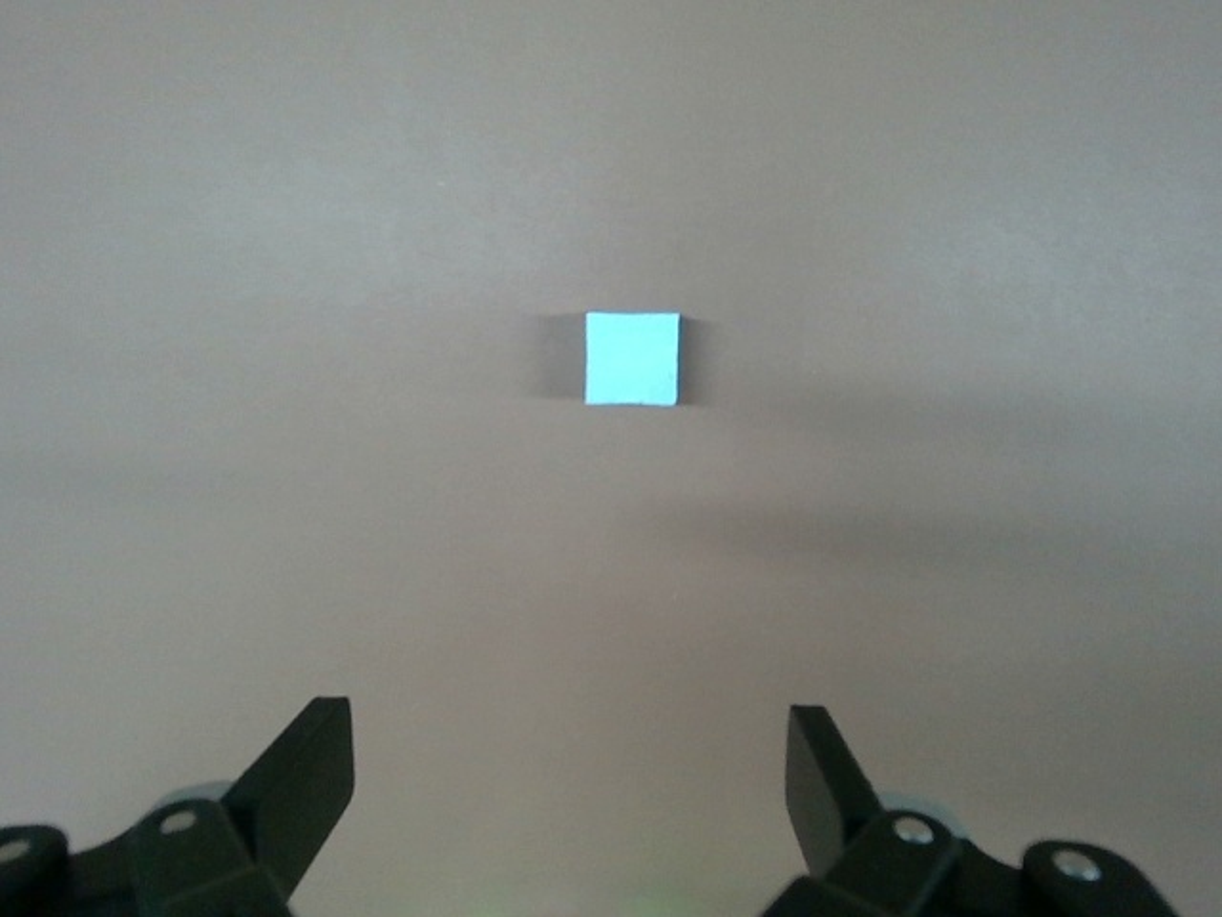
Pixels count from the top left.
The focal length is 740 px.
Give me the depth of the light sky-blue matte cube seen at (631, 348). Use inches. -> 18.6 in.
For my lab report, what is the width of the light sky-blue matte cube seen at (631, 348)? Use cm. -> 5.9 cm.
